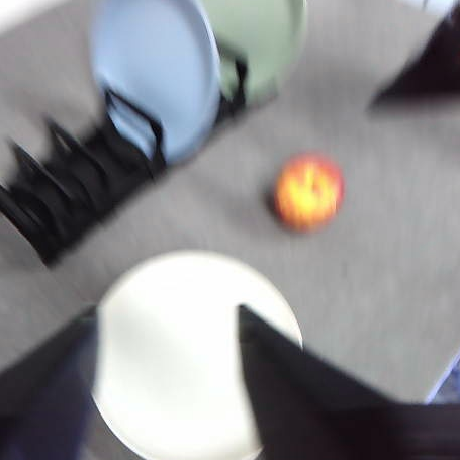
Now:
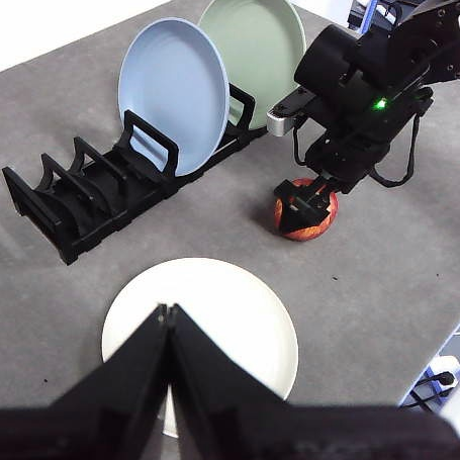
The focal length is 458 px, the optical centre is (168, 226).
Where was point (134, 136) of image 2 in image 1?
[117, 114]
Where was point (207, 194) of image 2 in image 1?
[201, 178]
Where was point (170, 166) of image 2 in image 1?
[157, 150]
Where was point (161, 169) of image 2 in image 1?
[148, 153]
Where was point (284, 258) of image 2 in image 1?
[288, 249]
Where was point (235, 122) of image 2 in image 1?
[229, 97]
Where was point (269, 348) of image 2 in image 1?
hidden
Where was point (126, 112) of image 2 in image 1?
[105, 86]
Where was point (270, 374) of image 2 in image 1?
hidden
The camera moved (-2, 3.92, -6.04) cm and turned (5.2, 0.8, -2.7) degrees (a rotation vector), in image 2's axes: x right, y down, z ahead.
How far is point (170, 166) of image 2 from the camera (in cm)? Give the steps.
Same point in image 1: (157, 150)
Lens distortion: small
With the camera's turn undone = (157, 150) rotated by (-5.2, -0.8, 2.7) degrees = (153, 192)
Shift in y = 192 - 166 = 26 px
Pixels from centre = 192 - 226 = -34 px
Depth = (focal length * move down - pixels from centre * move ahead) / shift = (458 * 3.92 - (-34) * (-6.04)) / 26 = (1795.36 - 205.36) / 26 = 1590 / 26 = 61.2 cm
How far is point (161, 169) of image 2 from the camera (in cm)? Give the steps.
Same point in image 1: (148, 153)
Lens distortion: small
With the camera's turn undone = (148, 153) rotated by (-5.2, -0.8, 2.7) degrees = (144, 194)
Shift in y = 194 - 169 = 25 px
Pixels from centre = 194 - 226 = -32 px
Depth = (focal length * move down - pixels from centre * move ahead) / shift = (458 * 3.92 - (-32) * (-6.04)) / 25 = (1795.36 - 193.28) / 25 = 1602.08 / 25 = 64.1 cm
